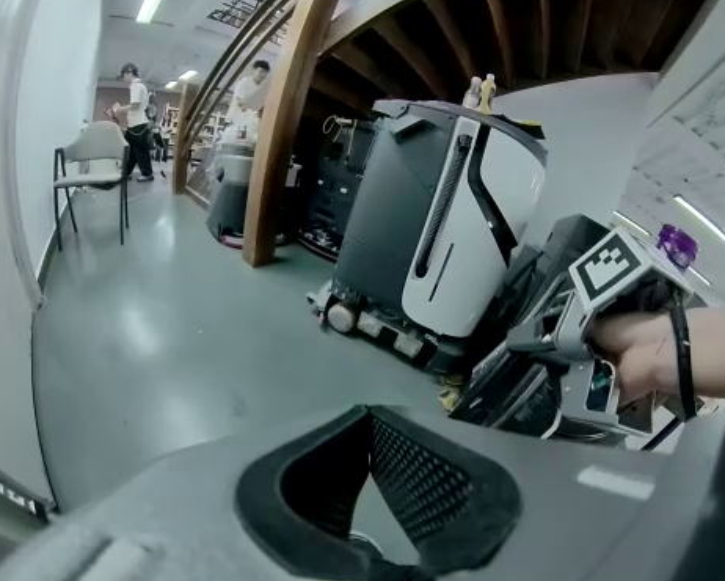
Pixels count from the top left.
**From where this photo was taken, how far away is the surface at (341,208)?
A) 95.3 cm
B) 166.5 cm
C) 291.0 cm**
B)

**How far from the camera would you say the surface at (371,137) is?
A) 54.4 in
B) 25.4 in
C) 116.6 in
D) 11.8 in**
A)

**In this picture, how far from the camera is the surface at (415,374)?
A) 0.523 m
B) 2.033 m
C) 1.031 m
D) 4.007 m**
C)

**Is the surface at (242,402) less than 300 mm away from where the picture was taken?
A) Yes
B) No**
B)

